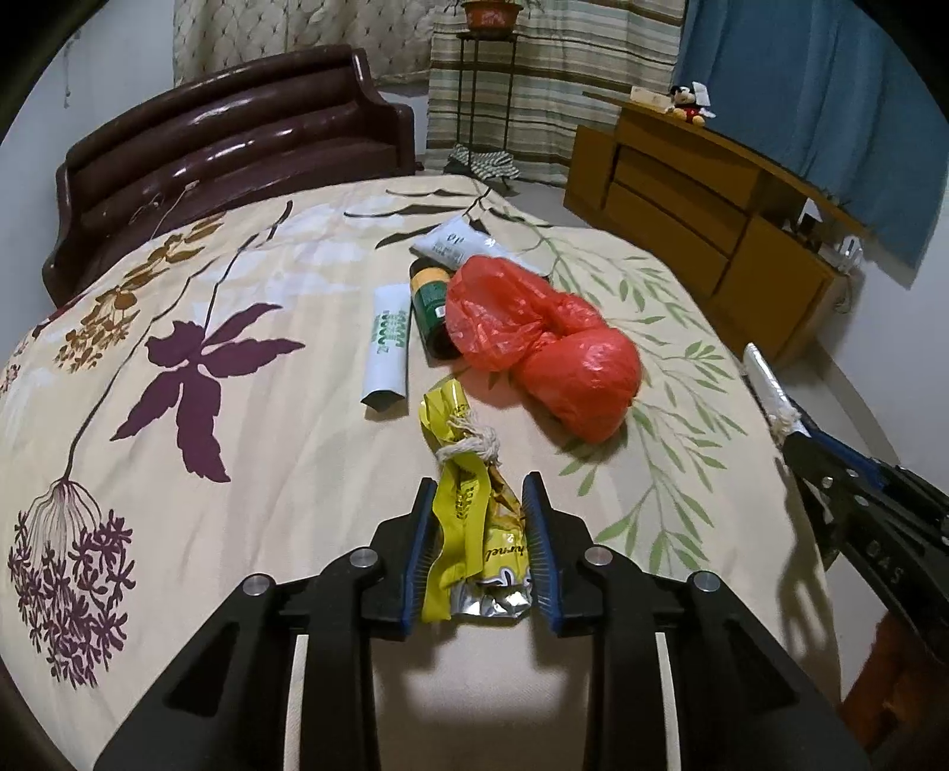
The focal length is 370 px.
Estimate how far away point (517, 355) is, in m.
0.145
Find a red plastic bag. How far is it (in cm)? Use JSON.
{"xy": [545, 344], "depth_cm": 14.6}
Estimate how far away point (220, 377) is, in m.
0.156
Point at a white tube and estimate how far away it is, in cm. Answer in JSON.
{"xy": [388, 350], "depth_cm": 16.1}
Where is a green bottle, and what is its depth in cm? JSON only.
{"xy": [430, 302], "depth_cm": 17.0}
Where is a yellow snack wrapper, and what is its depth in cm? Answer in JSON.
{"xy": [468, 510], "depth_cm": 11.0}
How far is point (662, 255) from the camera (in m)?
1.269
